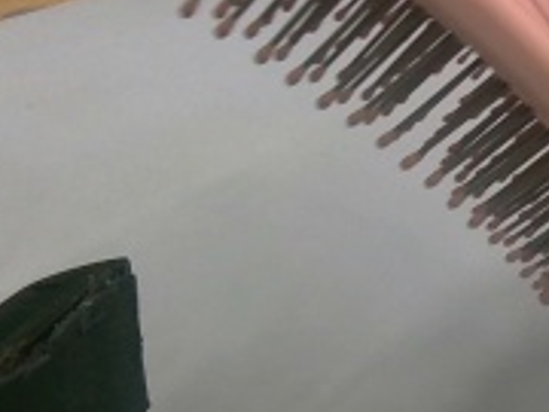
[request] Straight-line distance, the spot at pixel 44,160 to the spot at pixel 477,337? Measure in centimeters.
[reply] About 19.7 centimeters, straight-line.
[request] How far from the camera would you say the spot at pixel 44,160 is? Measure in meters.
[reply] Close to 0.308 meters.
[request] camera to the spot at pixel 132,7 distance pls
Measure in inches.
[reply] The depth is 16.0 inches.
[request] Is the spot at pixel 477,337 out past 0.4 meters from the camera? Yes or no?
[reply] No.
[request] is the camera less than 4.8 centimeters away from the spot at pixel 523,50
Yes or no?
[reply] No.
